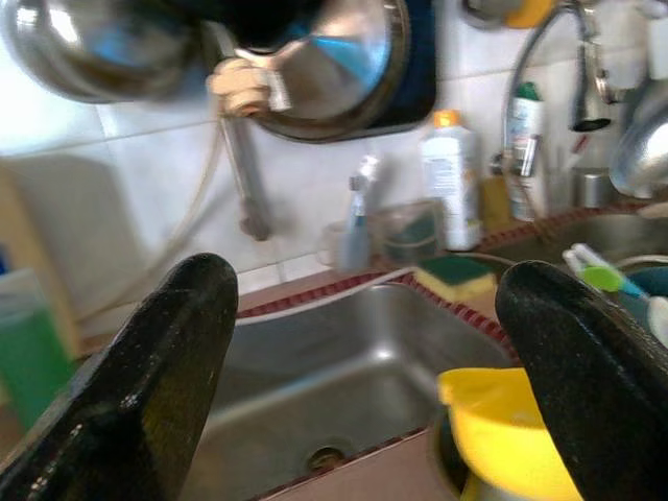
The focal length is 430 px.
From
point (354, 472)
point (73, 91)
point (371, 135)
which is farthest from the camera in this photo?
point (371, 135)

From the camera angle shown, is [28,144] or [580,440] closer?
[580,440]

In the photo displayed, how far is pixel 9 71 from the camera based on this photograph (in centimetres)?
52.5

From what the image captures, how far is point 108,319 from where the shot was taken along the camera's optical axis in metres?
0.626

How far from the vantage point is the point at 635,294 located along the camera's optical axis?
309 millimetres

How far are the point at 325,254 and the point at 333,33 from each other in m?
0.329

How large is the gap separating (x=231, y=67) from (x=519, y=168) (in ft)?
1.788

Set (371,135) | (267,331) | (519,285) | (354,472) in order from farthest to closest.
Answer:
1. (371,135)
2. (267,331)
3. (354,472)
4. (519,285)

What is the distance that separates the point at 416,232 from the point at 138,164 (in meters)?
0.419

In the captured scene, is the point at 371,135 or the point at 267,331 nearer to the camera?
the point at 267,331

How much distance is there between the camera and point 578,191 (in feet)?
2.687

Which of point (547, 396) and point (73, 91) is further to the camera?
point (73, 91)

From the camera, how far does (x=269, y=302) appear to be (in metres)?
0.653

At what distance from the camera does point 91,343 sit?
59.6 centimetres

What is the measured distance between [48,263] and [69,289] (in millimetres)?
82

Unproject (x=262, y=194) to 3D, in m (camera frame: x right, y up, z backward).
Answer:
(-0.118, 0.081, -0.665)

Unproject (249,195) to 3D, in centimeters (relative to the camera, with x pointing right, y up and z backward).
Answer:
(-13.0, 7.6, -63.1)

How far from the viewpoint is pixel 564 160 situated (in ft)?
2.740

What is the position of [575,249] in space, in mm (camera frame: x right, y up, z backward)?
(181, -3, -316)

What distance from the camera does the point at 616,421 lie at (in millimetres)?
64

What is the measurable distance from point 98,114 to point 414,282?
0.500 metres

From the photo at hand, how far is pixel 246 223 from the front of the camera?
2.133 feet

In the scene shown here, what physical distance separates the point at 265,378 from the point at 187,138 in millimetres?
379
